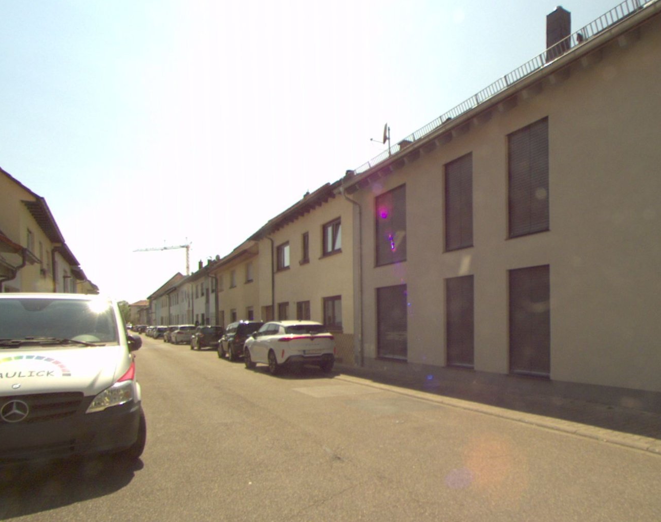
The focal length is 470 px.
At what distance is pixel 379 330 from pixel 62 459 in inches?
433

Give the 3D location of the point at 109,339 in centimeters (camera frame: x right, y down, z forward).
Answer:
(-281, 107, 666)

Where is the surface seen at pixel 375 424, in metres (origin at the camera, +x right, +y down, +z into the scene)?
(0.72, 2.57, 7.08)

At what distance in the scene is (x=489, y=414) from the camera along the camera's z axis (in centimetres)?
745

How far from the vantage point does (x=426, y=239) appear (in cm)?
1223

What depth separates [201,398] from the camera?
33.9ft

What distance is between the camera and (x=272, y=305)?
25429 millimetres

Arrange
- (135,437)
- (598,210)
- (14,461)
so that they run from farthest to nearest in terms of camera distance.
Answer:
(598,210) > (135,437) > (14,461)

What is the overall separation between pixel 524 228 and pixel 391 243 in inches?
213

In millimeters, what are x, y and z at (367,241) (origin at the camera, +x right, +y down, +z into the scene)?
(1301, -596, 15391)

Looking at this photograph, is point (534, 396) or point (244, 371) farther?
point (244, 371)

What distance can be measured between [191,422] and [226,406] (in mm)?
1451

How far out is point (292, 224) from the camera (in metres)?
22.7

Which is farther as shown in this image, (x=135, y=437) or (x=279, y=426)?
(x=279, y=426)

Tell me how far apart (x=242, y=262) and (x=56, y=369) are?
26.4 metres

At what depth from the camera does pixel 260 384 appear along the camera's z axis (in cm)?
1259

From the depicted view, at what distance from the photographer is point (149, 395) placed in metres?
11.2

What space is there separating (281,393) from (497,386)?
4912mm

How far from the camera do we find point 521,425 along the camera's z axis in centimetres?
651

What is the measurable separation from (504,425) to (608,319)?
8.48 feet

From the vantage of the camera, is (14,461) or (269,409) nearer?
(14,461)

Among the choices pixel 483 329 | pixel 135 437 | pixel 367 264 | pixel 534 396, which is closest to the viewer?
pixel 135 437

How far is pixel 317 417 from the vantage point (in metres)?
7.84
